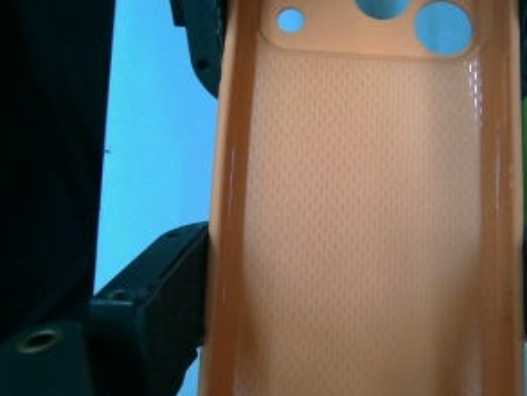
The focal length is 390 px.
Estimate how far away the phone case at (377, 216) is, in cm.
8.3
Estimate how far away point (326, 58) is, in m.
0.094
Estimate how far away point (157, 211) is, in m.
0.165
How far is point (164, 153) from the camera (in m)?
0.170
